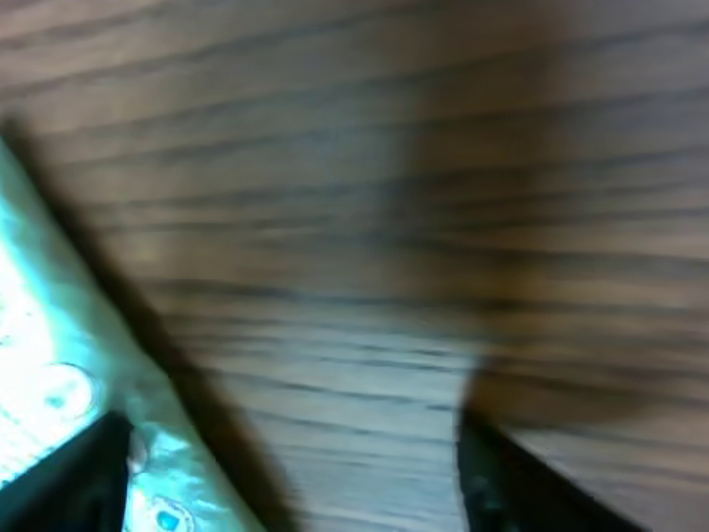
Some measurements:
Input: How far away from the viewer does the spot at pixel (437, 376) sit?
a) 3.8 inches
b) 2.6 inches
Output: a) 3.8 inches
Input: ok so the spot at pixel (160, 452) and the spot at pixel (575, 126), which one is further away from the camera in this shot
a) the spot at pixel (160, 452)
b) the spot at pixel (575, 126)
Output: a) the spot at pixel (160, 452)
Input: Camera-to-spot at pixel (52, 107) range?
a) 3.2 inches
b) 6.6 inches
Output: a) 3.2 inches
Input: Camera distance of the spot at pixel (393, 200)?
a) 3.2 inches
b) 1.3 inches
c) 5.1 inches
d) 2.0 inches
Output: a) 3.2 inches
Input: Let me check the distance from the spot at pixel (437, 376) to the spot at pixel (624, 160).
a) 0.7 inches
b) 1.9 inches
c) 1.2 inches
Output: b) 1.9 inches
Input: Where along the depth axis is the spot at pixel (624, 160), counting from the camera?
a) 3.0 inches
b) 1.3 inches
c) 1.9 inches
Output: a) 3.0 inches
